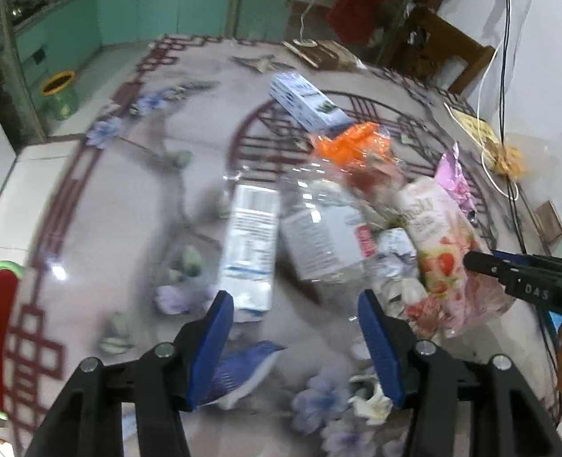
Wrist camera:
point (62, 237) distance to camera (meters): 0.23
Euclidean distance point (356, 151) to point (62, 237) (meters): 0.36
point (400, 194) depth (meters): 0.26
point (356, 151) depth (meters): 0.31
